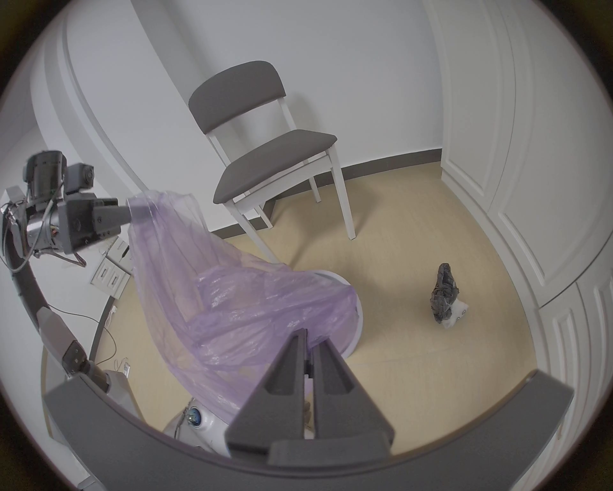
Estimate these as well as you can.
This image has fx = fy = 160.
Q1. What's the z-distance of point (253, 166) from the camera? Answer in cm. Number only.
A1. 45.5

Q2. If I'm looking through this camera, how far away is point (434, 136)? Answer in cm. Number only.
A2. 72.7

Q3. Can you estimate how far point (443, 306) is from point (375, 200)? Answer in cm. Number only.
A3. 62.3

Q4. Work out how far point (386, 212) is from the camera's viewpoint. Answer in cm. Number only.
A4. 74.0

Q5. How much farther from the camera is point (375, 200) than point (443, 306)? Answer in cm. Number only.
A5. 47.9

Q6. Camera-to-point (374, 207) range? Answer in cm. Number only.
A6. 78.6

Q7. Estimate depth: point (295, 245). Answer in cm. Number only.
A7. 80.8

